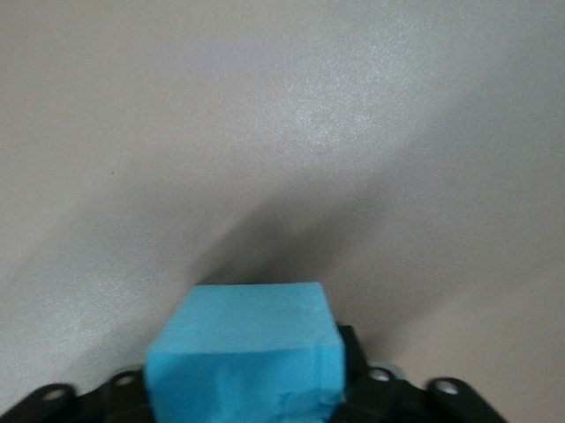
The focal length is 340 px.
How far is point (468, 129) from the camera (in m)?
0.149
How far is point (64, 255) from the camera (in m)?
0.156
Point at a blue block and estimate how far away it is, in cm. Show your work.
Location: (245, 352)
Edge pixels: (147, 352), (343, 352)
Size in pixels = 343 - 147 = 196 px
Real size ≈ 5.6 cm
Depth = focal length · real size / size in pixels = 340 · 5.6 / 196 = 9.7 cm
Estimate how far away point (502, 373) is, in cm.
16.2
